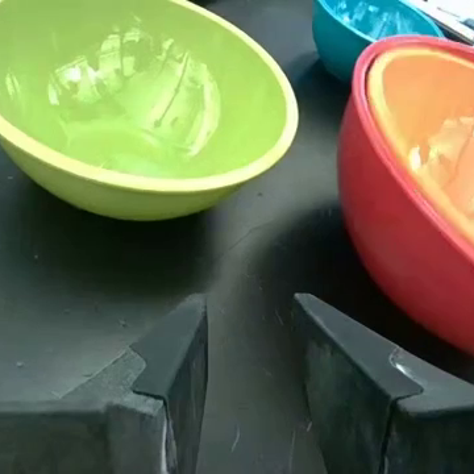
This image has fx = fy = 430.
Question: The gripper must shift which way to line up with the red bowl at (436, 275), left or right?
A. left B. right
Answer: B.

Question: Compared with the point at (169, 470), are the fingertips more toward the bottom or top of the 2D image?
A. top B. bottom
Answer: A.

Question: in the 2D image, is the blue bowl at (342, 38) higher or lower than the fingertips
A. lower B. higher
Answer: B.

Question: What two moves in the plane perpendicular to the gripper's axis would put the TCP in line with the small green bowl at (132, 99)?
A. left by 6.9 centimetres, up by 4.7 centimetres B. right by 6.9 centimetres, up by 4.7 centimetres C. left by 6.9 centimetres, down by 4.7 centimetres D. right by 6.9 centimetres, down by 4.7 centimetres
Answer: A.

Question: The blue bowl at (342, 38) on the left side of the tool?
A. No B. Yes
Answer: A.

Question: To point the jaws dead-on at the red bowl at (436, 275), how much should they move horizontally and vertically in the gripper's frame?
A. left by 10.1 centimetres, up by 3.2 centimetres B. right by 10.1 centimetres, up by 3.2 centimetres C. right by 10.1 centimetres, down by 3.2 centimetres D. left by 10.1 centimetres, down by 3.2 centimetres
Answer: C.

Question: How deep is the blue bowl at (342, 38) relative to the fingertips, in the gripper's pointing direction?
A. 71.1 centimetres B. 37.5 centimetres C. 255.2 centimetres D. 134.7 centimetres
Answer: B.

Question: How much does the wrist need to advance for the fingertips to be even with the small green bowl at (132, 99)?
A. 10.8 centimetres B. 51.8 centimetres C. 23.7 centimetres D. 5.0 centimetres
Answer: C.

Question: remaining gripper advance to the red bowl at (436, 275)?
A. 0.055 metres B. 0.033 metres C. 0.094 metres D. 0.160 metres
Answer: C.

